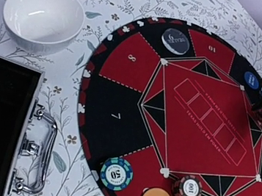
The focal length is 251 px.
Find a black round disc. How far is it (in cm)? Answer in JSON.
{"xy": [175, 41], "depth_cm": 50.5}
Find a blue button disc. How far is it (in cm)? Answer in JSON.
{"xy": [252, 80], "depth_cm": 58.3}
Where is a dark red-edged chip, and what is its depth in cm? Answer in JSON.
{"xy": [187, 189], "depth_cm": 33.6}
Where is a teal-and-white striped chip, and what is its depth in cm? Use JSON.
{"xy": [116, 172], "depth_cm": 30.4}
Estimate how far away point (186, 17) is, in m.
0.57
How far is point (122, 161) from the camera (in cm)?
31.6
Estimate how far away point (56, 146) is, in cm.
29.8
